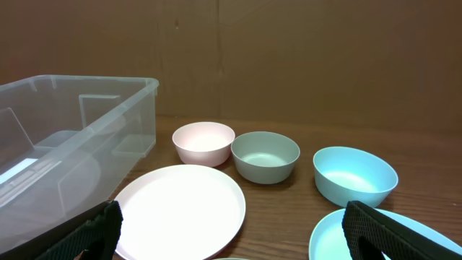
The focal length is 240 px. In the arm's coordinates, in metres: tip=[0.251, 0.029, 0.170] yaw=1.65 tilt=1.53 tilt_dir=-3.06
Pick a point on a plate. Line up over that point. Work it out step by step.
Plate: at (182, 202)
Going straight down, the gripper lands: below the picture
Error right in the picture ≈ -0.071 m
Error up in the picture ≈ 0.197 m
Picture right, in the arm's axes = (cos(yaw), sin(yaw)) = (cos(1.65), sin(1.65)) = (-0.079, 0.997)
Picture up, in the arm's axes = (-sin(yaw), cos(yaw)) = (-0.997, -0.079)
Move = error right × picture right + error up × picture up = -0.071 × (-0.079, 0.997) + 0.197 × (-0.997, -0.079) = (-0.191, -0.086) m
Goal = tip + move = (0.251, 0.029) + (-0.191, -0.086) = (0.060, -0.057) m
Length of the move = √((-0.191)² + (-0.086)²) = 0.209 m
Lined up to begin with (within 0.02 m)? 0.209 ≥ 0.02, so no
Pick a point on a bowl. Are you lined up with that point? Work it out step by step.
Bowl: at (355, 177)
Going straight down, the gripper lands: below the picture
Error right in the picture ≈ 0.218 m
Error up in the picture ≈ 0.253 m
Picture right, in the arm's axes = (cos(yaw), sin(yaw)) = (cos(1.65), sin(1.65)) = (-0.079, 0.997)
Picture up, in the arm's axes = (-sin(yaw), cos(yaw)) = (-0.997, -0.079)
Move = error right × picture right + error up × picture up = 0.218 × (-0.079, 0.997) + 0.253 × (-0.997, -0.079) = (-0.269, 0.197) m
Goal = tip + move = (0.251, 0.029) + (-0.269, 0.197) = (-0.018, 0.226) m
Length of the move = √((-0.269)² + 0.197²) = 0.333 m
Lined up (within 0.02 m)? 0.333 ≥ 0.02, so no
